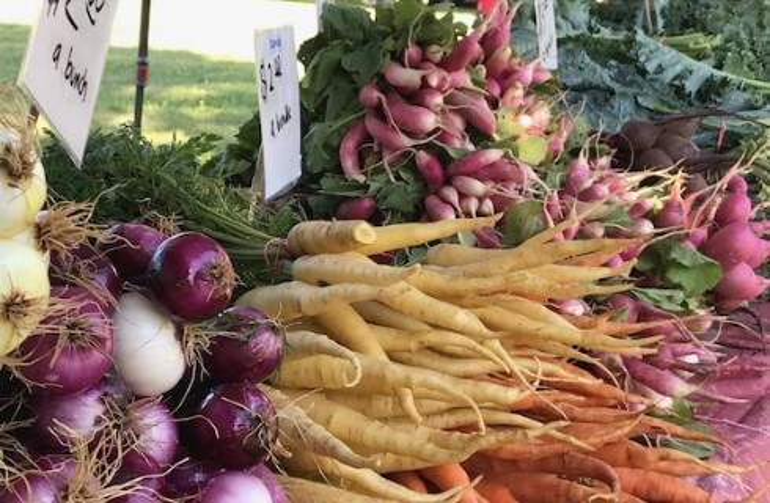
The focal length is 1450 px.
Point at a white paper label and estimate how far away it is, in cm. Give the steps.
Location: (278, 109)
Endpoints: (275, 29), (280, 192)
Size in the image = sqrt((280 - 275)^2 + (192 - 29)^2) = 163 px
Actual size: about 16.9 cm
Depth = focal length * actual size / size in the image = 1450 * 16.9 / 163 = 150.3 cm
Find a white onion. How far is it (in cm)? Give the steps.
Location: (146, 346)
Endpoints: (129, 293), (161, 393)
Size in the image = sqrt((161 - 129)^2 + (393 - 293)^2) = 105 px
Actual size: about 7.3 cm
Depth = focal length * actual size / size in the image = 1450 * 7.3 / 105 = 100.8 cm
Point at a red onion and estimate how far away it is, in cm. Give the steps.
Location: (68, 345)
Endpoints: (44, 392), (91, 296)
Size in the image = sqrt((91 - 44)^2 + (392 - 296)^2) = 107 px
Actual size: about 6.9 cm
Depth = focal length * actual size / size in the image = 1450 * 6.9 / 107 = 93.5 cm
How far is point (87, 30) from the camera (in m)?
1.181
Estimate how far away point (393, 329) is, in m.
1.260
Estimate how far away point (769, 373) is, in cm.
155.0
